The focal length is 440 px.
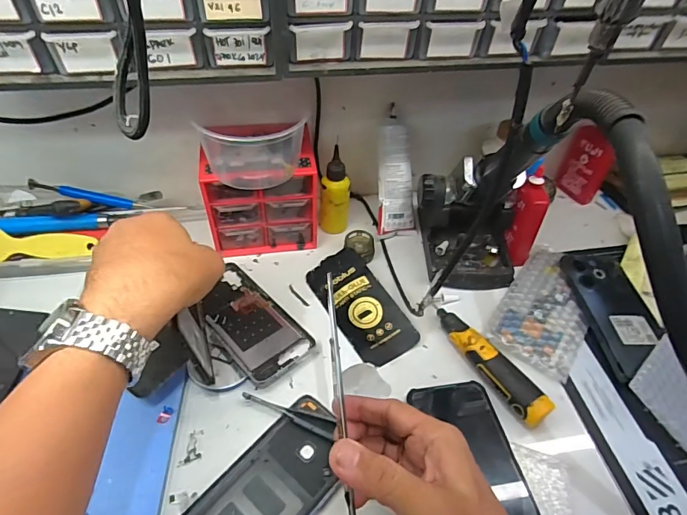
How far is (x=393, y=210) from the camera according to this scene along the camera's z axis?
0.553 metres

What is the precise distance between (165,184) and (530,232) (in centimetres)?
44.6

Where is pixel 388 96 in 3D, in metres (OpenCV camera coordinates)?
(0.056, -0.198, 0.541)

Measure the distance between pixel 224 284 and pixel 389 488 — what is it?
0.326 meters

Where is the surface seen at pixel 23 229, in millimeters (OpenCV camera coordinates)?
(-360, -32, 494)

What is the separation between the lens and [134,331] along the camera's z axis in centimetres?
27.0

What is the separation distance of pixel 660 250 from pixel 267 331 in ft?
1.144

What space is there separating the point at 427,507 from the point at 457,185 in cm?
35.6

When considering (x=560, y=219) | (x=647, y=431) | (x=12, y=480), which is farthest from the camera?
(x=560, y=219)

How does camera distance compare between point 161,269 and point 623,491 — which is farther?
point 623,491

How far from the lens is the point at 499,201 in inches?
20.26

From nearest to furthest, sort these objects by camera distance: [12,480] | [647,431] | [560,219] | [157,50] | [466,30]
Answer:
[12,480] → [157,50] → [466,30] → [647,431] → [560,219]

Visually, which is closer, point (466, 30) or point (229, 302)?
point (466, 30)

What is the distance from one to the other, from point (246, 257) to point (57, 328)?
286mm

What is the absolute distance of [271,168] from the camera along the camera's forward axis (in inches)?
18.50

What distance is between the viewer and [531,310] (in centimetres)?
49.6

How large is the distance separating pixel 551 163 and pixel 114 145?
612 mm

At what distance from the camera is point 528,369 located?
45.6 cm

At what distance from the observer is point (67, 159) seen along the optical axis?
520 millimetres

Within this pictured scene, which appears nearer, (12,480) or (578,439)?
(12,480)

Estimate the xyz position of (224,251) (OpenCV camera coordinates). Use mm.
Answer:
(-144, -7, 533)

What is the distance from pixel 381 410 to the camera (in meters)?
0.323

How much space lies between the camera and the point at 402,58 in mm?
381
